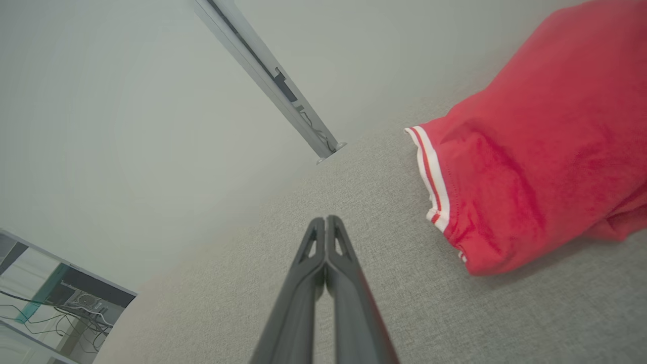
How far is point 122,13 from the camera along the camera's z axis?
534mm

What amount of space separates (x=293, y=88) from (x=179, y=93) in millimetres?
294

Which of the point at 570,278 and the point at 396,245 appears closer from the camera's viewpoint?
the point at 570,278

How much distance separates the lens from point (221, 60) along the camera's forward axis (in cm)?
60.3

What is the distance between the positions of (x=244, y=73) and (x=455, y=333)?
678 millimetres

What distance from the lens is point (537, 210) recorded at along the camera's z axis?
143 millimetres

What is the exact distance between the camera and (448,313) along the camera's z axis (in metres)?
0.17

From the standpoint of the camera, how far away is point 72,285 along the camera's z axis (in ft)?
3.81

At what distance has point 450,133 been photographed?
0.21 m

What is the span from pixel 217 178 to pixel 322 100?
1.302ft

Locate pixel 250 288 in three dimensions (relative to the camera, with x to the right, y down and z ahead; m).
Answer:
(-0.091, 0.112, 0.316)

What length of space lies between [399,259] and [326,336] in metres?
0.09

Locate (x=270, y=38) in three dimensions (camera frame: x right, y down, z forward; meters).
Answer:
(-0.122, -0.386, 0.586)

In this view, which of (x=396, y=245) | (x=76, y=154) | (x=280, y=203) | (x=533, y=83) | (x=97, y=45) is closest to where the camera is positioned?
(x=533, y=83)

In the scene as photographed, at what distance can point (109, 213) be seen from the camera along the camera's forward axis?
810 mm

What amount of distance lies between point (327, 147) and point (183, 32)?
17.63 inches

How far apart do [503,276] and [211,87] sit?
2.324 feet

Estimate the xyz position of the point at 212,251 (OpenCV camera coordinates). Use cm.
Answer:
(-21.5, 9.8, 48.6)

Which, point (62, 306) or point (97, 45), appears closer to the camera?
point (97, 45)

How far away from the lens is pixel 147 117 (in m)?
0.66

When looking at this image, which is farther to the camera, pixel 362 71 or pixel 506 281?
pixel 362 71

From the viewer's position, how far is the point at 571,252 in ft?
0.49

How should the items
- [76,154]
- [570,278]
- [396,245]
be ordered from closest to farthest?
[570,278] < [396,245] < [76,154]
